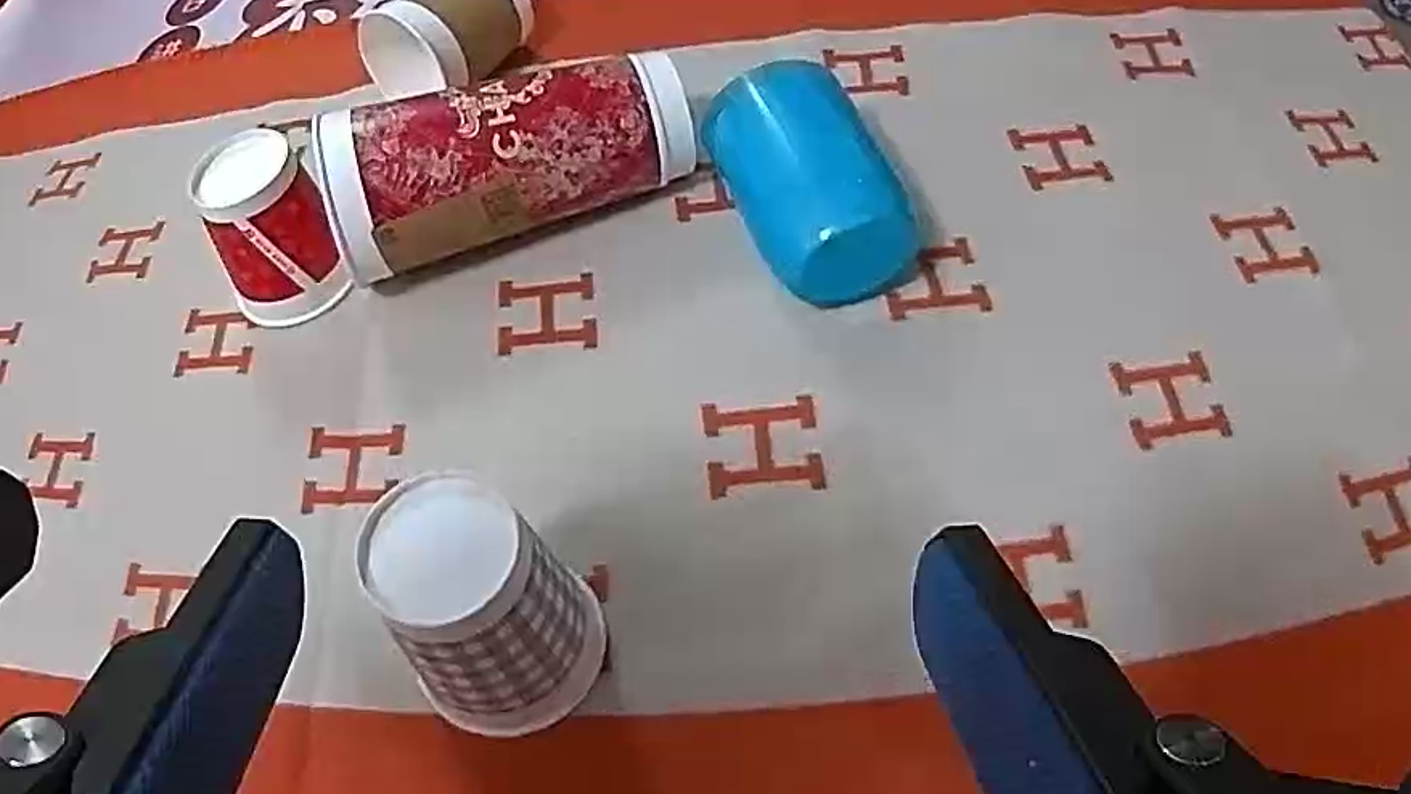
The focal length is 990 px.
**If you rotated this photo by 180 degrees, would the tall red patterned cup @ (425, 179) be the lower of the two, compared with the grey plaid paper cup @ (497, 629)?
A. no B. yes**
B

**Told to pick the object farther right in the photo, which should the robot choose: the blue cup @ (818, 193) or the grey plaid paper cup @ (497, 629)?
A. the grey plaid paper cup B. the blue cup**
B

**If the tall red patterned cup @ (425, 179) tows the blue cup @ (818, 193) behind it, which way is the pair heading in the image, right or left?
A. left B. right**
A

**Compared with the blue cup @ (818, 193), does the grey plaid paper cup @ (497, 629) have more room between it and the photo's top edge?
A. no B. yes**
B

